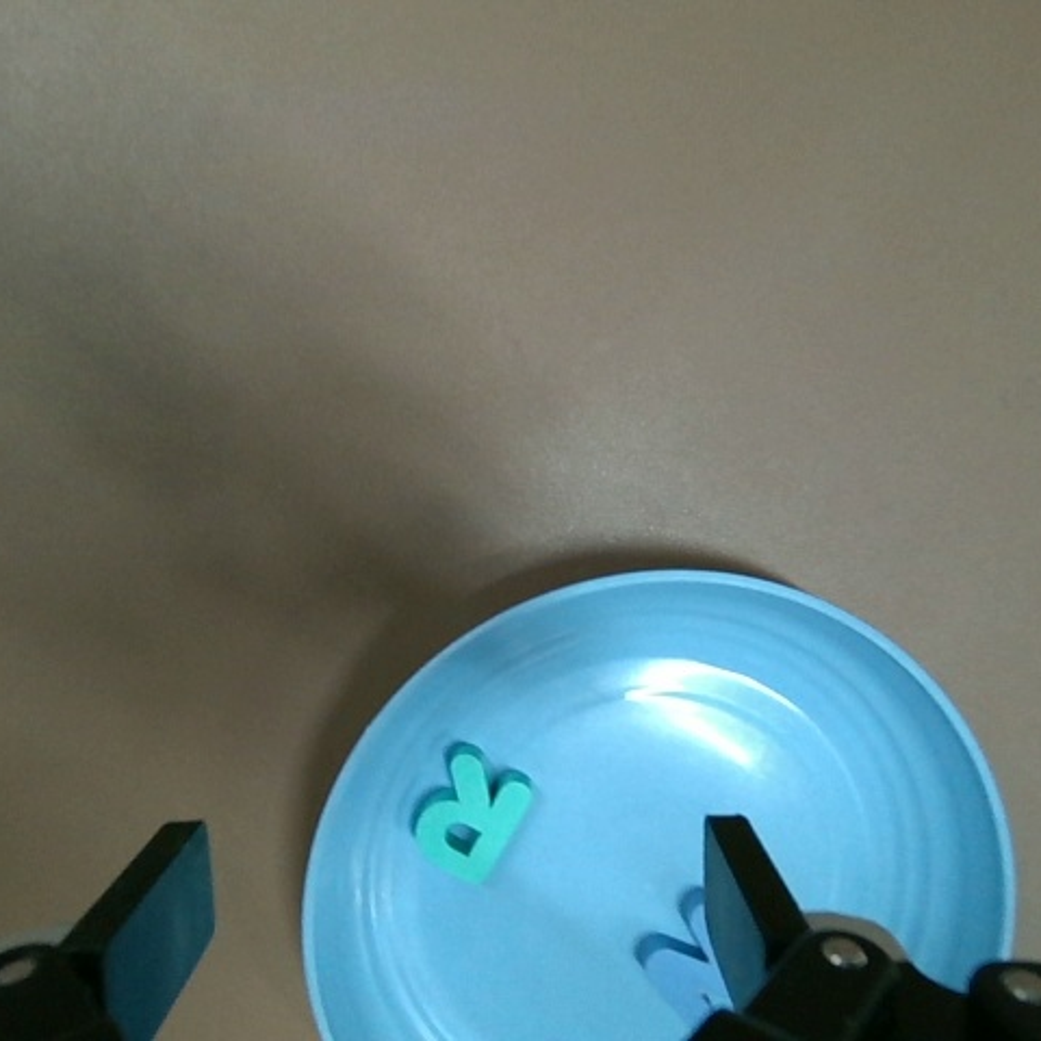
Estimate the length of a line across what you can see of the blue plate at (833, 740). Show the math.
Real size ≈ 18.2 cm
Opposite edges: (326, 805), (1003, 805)
Size in the image = 1003 - 326 = 677 px
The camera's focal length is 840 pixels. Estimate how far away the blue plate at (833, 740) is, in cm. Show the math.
Distance from the camera = focal length × real size / size in the image = 840 × 18.2 / 677 = 22.6 cm
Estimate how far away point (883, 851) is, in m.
0.247
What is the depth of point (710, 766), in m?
0.244
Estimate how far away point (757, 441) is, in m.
0.241
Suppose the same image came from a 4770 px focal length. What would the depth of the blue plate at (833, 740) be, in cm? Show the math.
Distance from the camera = focal length × real size / size in the image = 4770 × 18.2 / 677 = 128.2 cm
